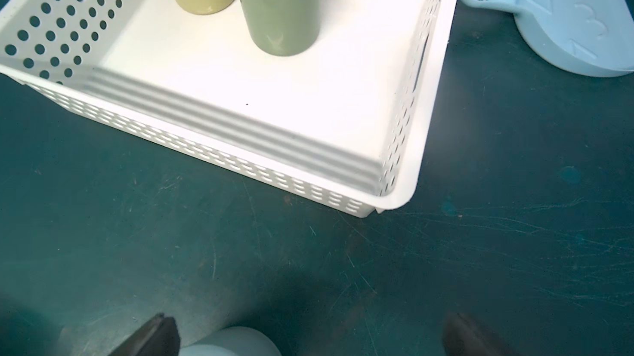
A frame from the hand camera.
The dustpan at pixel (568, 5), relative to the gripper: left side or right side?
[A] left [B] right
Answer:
B
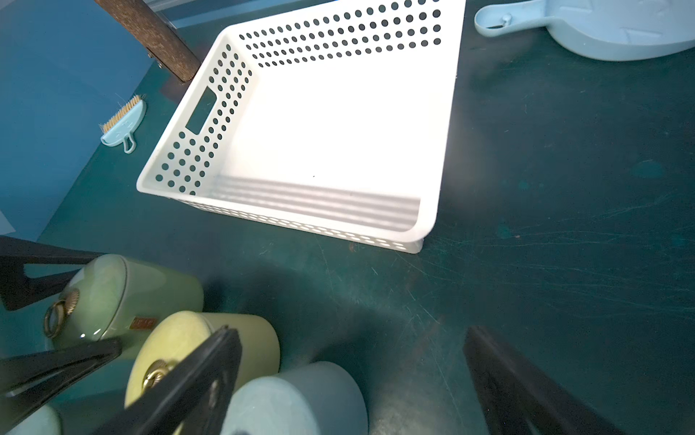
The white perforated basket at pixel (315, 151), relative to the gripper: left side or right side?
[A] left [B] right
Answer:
A
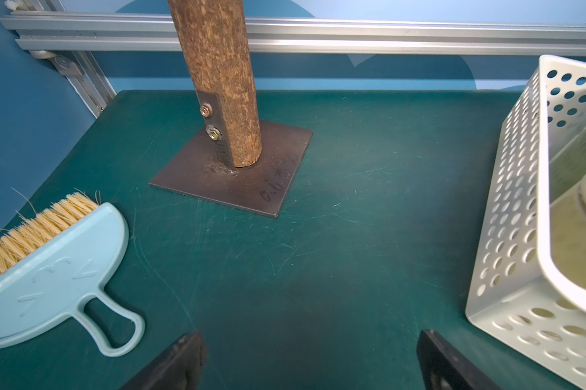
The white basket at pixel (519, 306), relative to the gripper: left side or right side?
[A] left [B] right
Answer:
B
